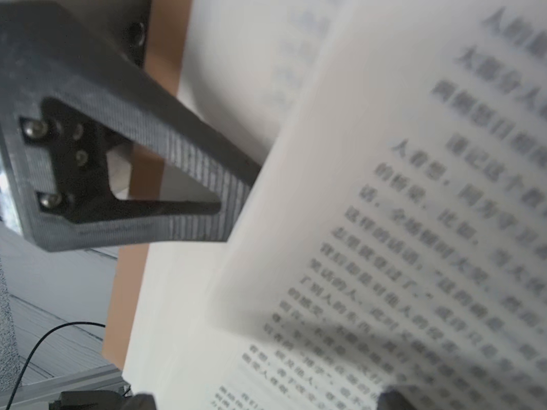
how far sideways is the printed page at 498,237 from the tool tip
Round it.
Probably 5 centimeters right.
How much higher or lower than the tool line is the printed page at 498,237, as seen by the wrist camera? Round it.
About 5 centimeters up.
